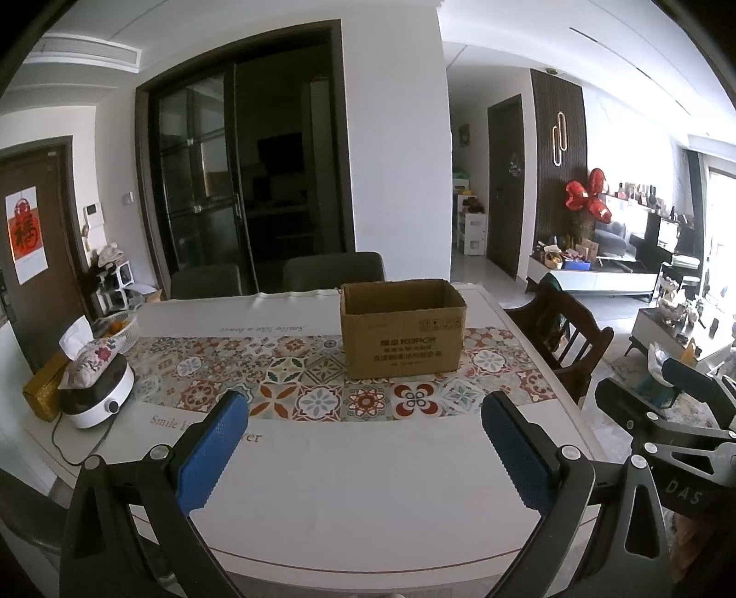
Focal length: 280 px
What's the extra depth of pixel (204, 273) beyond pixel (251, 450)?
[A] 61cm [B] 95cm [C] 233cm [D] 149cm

A

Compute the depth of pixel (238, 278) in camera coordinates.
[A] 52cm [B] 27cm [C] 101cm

C

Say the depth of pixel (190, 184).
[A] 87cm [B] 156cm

B

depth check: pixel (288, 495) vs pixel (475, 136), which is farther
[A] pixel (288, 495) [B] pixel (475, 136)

B

